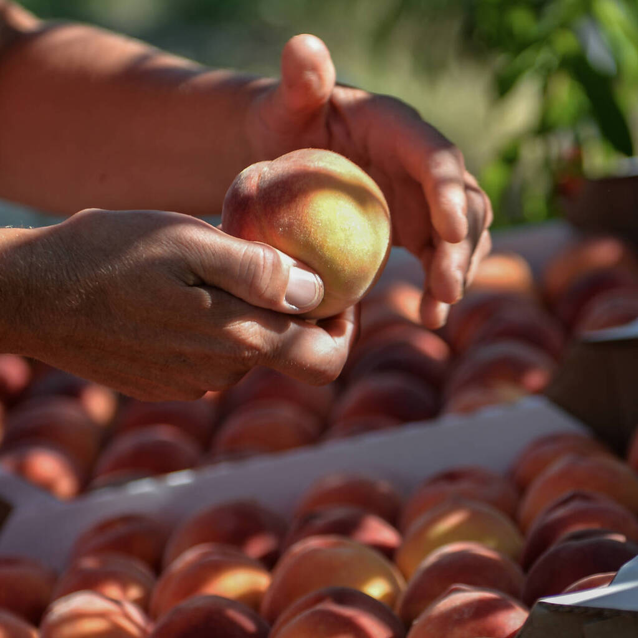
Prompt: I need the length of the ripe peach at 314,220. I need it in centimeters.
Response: 7.5 centimeters

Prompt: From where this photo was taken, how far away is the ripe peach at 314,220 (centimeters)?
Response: 61.0 centimeters

